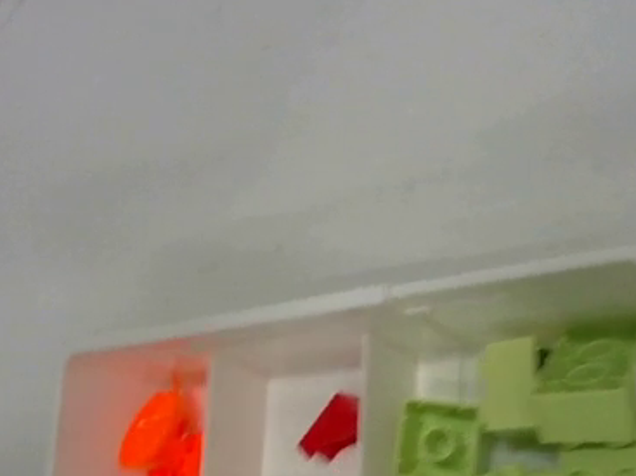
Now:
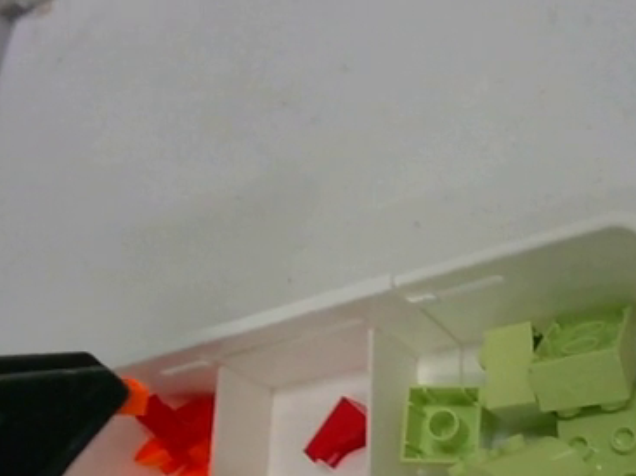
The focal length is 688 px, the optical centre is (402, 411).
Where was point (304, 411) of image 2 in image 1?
[299, 401]
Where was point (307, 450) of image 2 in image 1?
[302, 443]
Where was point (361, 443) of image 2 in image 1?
[355, 441]
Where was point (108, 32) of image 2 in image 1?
out of view
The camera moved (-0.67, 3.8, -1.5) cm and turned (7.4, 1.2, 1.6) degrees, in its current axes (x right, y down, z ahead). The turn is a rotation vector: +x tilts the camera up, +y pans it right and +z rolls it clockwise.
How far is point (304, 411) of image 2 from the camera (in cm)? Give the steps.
Same point in image 1: (299, 401)
Lens distortion: small
Corrected for the turn = (299, 401) rotated by (-7.4, -1.2, -1.6) degrees = (284, 493)
Parallax in y = 493 − 411 = 82 px
Pixels from centre = 493 − 411 = 82 px
Depth = (focal length × move down − pixels from centre × move ahead) / parallax = (688 × 3.8 − 82 × (-1.5)) / 82 = (2614.4 − (-123)) / 82 = 2737.4 / 82 = 33.4 cm
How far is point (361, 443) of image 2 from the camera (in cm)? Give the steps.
Same point in image 1: (355, 441)
Lens distortion: small
Corrected for the turn = (355, 441) rotated by (-7.4, -1.2, -1.6) degrees = (342, 533)
Parallax in y = 533 − 443 = 90 px
Pixels from centre = 533 − 411 = 122 px
Depth = (focal length × move down − pixels from centre × move ahead) / parallax = (688 × 3.8 − 122 × (-1.5)) / 90 = (2614.4 − (-183)) / 90 = 2797.4 / 90 = 31.1 cm
